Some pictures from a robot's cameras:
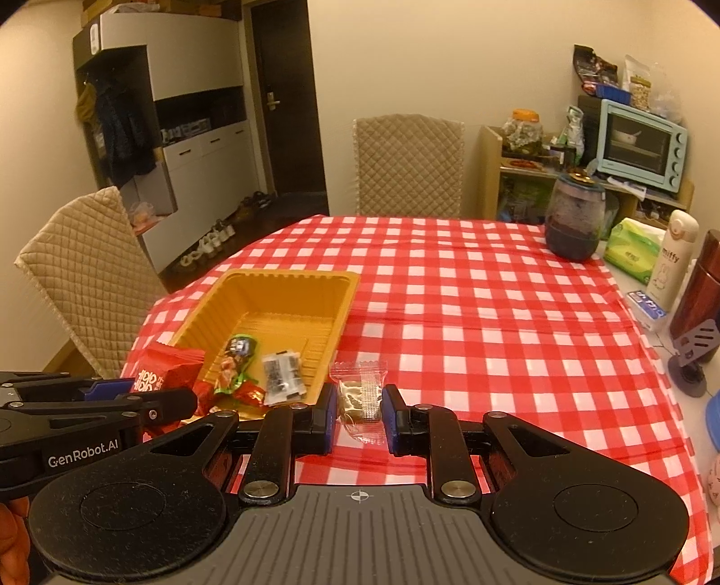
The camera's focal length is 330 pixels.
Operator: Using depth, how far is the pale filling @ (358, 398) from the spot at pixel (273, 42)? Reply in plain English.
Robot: approx 356 centimeters
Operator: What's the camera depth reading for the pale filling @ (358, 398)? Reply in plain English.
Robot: About 13 centimeters.
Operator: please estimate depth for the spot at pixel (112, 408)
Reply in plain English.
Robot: I'd say 12 centimeters.
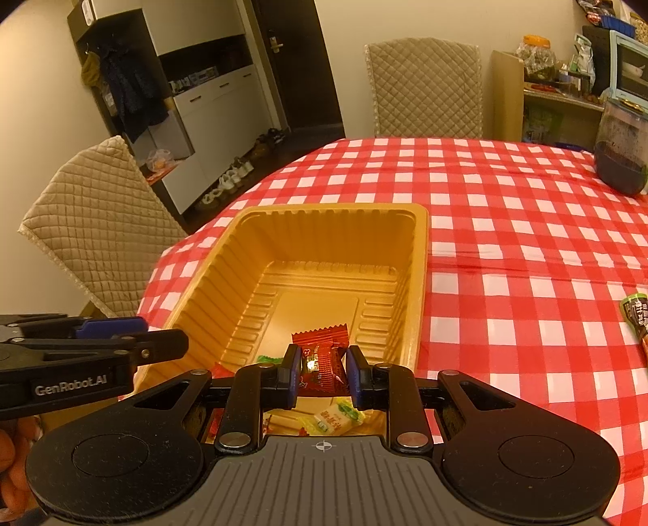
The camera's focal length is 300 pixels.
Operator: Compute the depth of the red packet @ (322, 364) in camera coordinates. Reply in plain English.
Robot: 13 centimeters from the camera.
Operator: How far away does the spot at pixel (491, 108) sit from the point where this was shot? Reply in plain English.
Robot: Roughly 101 centimeters.
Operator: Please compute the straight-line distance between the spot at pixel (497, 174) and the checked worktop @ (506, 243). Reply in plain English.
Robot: Best guess: 17 centimeters.
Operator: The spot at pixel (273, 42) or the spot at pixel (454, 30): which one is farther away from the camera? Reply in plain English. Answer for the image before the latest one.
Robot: That's the spot at pixel (273, 42).
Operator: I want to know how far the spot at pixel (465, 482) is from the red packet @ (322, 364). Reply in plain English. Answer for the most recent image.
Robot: Approximately 10 centimeters.
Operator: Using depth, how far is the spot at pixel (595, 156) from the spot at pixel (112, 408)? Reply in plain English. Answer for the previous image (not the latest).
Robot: Estimated: 146 centimeters.
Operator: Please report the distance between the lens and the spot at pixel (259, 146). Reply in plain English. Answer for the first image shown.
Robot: The spot at pixel (259, 146) sits about 295 centimeters away.
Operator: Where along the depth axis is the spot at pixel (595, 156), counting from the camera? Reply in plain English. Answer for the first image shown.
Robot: Estimated at 95 centimeters.
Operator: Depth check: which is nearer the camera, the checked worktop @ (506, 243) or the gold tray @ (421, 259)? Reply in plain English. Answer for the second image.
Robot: That would be the gold tray.
